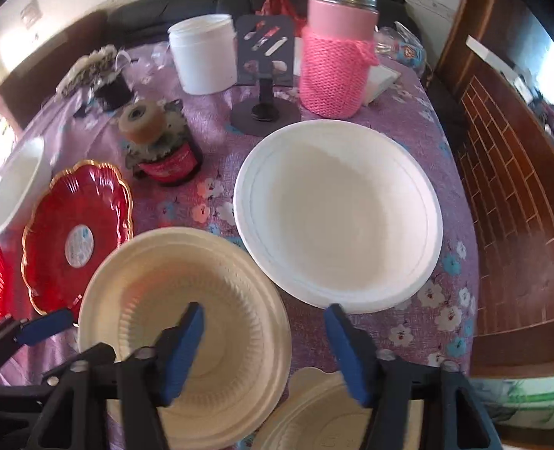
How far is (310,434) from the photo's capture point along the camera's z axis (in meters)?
0.116

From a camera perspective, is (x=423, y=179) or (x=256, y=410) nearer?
(x=256, y=410)

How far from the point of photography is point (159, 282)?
15.6 cm

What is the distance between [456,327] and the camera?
144mm

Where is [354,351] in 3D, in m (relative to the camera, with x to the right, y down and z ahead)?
(0.030, 0.046, 0.076)

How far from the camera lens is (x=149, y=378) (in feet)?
0.192

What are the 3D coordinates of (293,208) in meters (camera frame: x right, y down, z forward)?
(0.013, -0.014, 0.189)

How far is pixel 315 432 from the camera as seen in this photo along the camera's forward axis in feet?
0.384

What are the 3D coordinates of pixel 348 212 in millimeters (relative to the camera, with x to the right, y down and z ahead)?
(63, -11, 201)

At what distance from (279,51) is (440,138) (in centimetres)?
23.2

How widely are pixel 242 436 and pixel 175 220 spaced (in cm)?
17.4

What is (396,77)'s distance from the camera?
0.320 m

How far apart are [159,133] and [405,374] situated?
0.197 m

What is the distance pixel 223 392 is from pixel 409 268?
6.13 inches

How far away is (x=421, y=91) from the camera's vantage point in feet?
1.001

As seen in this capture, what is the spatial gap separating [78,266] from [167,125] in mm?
162

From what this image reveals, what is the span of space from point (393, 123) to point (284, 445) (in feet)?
1.129

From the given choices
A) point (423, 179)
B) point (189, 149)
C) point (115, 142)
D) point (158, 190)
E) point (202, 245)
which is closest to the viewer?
point (202, 245)

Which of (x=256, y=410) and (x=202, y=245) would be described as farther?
(x=202, y=245)

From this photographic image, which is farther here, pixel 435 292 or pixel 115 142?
pixel 115 142

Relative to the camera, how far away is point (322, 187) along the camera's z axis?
0.202 meters

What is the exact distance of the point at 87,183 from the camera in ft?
0.659

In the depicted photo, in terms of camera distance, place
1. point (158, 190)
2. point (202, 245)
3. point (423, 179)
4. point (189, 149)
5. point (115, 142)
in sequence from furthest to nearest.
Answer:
point (115, 142) → point (158, 190) → point (189, 149) → point (423, 179) → point (202, 245)
